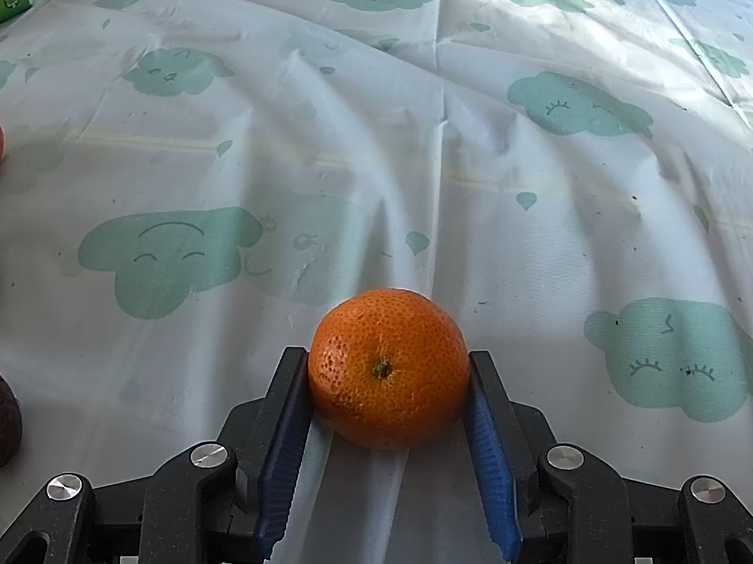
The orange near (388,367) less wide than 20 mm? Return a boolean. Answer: False
